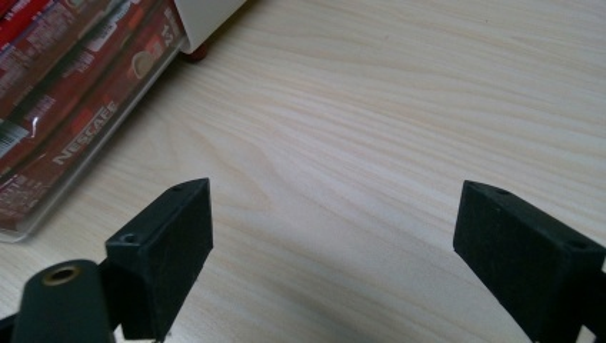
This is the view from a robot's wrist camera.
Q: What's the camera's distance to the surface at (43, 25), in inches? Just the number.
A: 4.6
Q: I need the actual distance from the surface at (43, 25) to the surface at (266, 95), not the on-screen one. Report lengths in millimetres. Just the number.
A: 106
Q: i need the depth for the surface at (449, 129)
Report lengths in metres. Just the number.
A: 0.174
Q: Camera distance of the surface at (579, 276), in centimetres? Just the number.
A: 6.1
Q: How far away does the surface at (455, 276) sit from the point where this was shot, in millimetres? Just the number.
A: 134
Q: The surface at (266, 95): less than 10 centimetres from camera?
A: no
